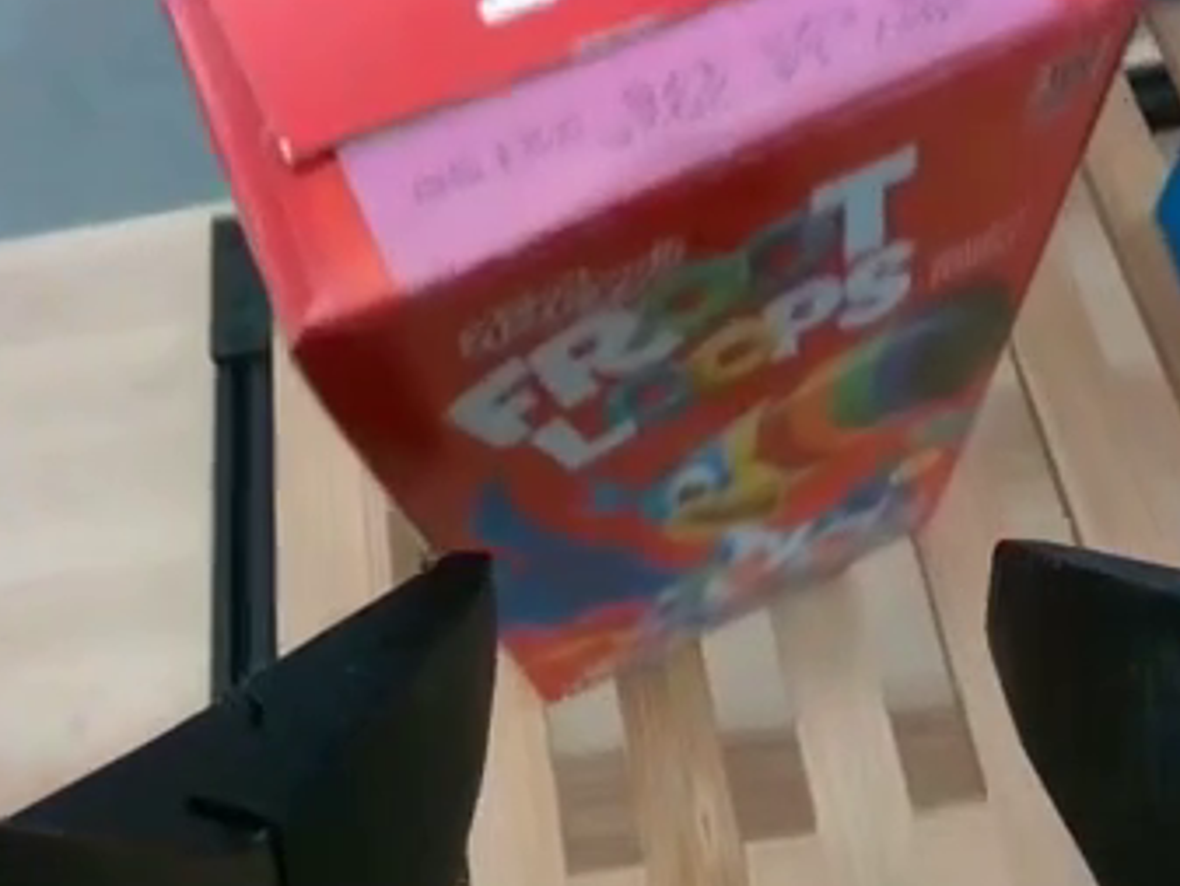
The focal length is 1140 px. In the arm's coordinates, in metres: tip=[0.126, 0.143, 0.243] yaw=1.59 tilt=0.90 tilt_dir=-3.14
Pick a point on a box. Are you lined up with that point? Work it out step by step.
Box: at (649, 82)
Spot straight below the gripper: (691, 797)
Error right in the image ~ -0.010 m
Error up in the image ~ 0.024 m
Image right, in the arm's axes = (cos(yaw), sin(yaw)) = (cos(1.59), sin(1.59)) = (-0.019, 1.000)
Image up, in the arm's axes = (-sin(yaw), cos(yaw)) = (-1.000, -0.019)
Move = error right * image right + error up * image up = -0.010 * (-0.019, 1.000) + 0.024 * (-1.000, -0.019) = (-0.024, -0.010) m
Goal = tip + move = (0.126, 0.143) + (-0.024, -0.010) = (0.102, 0.133) m
Length of the move = sqrt((-0.024)**2 + (-0.010)**2) = 0.026 m
Lined up (within 0.02 m)? 0.026 >= 0.02, so no
